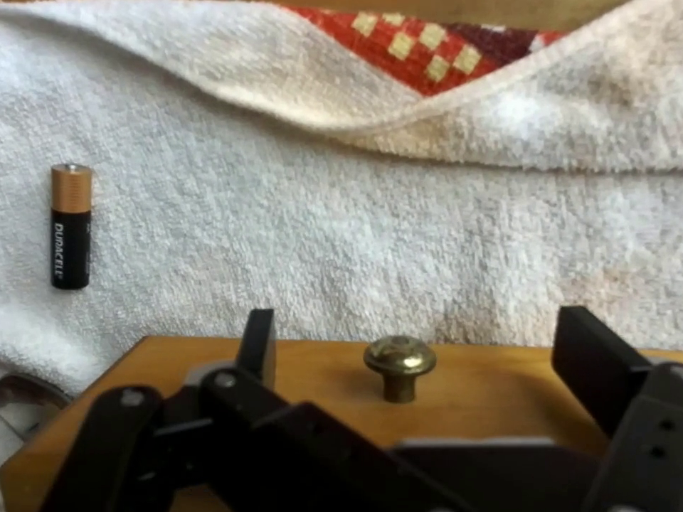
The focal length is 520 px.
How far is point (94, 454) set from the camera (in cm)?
8.9

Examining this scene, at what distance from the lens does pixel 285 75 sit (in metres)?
0.17

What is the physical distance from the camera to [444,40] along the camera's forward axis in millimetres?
162

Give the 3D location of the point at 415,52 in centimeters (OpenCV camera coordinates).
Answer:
(2.3, -6.3, 16.4)

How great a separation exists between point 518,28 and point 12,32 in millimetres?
172

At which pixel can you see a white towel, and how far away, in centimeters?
(318, 235), 19.0 centimeters

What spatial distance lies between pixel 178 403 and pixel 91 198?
0.12m

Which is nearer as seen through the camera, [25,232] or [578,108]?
[578,108]

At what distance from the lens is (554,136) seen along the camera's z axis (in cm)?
16.4

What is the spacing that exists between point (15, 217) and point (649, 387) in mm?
223

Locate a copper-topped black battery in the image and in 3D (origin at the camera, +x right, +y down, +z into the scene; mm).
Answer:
[70,241], at (-104, -6, 196)

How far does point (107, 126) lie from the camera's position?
190 mm

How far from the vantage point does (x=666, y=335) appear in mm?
184

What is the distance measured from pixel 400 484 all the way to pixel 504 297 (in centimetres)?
12.2

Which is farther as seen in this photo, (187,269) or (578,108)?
(187,269)

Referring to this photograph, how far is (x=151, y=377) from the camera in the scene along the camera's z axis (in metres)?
0.17

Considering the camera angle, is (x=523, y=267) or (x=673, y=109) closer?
(x=673, y=109)

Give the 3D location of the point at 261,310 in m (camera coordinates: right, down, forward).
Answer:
(-0.023, 0.016, 0.151)

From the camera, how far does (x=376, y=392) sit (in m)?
0.16
